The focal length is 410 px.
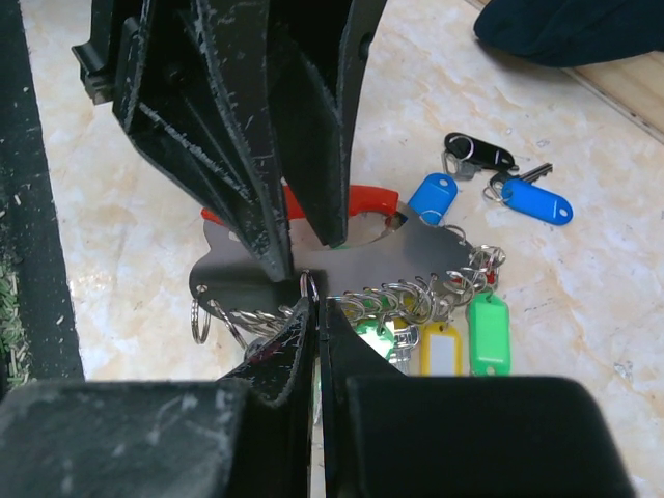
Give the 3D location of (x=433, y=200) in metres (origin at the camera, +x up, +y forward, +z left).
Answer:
(0.031, 0.246, -0.061)

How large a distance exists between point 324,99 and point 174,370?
147 millimetres

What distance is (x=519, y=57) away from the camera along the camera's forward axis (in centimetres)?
28.8

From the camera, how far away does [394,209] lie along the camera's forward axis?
0.767 ft

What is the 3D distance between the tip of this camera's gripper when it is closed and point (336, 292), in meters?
0.030

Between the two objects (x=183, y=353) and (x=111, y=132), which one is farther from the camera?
(x=111, y=132)

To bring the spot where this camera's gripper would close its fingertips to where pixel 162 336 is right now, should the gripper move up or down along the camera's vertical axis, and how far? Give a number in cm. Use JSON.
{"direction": "down", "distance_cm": 2.3}

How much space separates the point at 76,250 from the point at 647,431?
0.319 m

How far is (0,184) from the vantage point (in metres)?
0.246

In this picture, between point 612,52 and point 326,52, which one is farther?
point 612,52

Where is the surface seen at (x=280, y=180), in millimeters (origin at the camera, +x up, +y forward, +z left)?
(24, 134, 17)

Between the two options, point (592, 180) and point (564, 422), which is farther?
point (592, 180)

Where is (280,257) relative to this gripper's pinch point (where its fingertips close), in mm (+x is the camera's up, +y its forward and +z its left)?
(18, -1, 15)

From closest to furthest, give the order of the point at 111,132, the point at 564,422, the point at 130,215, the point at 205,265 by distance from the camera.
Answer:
the point at 564,422 → the point at 205,265 → the point at 130,215 → the point at 111,132

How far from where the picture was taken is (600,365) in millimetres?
223

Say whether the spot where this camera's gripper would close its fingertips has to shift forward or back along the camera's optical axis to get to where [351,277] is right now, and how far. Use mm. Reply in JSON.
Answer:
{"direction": "forward", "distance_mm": 35}

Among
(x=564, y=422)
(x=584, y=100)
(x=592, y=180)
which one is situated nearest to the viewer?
(x=564, y=422)

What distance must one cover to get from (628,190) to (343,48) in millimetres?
249

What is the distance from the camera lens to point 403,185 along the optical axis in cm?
25.7

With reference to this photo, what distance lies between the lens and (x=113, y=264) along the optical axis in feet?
0.713

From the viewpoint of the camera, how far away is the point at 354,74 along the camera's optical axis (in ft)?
0.452

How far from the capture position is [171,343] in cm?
20.4

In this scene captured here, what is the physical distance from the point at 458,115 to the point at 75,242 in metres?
0.255

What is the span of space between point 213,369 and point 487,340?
142 millimetres

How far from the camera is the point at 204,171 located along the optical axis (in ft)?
0.495

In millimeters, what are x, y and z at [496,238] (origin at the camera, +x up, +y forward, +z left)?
(9, 249, -101)

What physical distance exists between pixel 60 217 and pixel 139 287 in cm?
6.3
